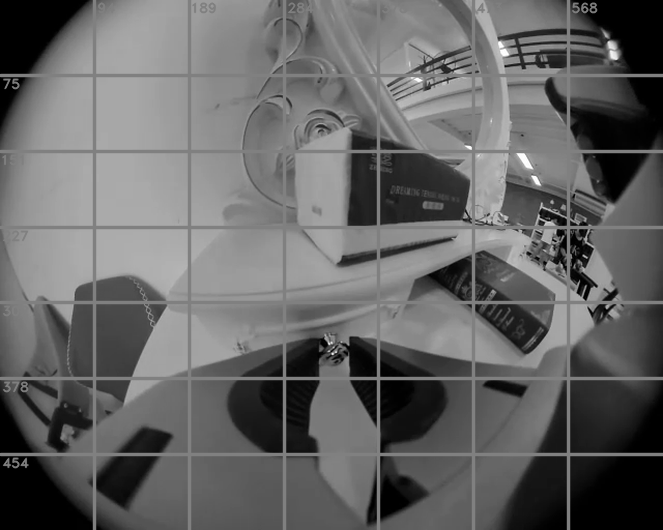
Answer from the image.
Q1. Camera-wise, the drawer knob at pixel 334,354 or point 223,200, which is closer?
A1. the drawer knob at pixel 334,354

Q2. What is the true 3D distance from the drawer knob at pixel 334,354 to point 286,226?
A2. about 14.8cm

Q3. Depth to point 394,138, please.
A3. about 16.5cm

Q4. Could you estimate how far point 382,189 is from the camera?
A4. about 8.1cm

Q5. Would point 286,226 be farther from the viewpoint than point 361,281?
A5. yes

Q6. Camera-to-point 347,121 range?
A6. about 14.7cm

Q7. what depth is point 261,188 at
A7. about 16.7cm

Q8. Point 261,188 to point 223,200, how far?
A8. about 7.0cm

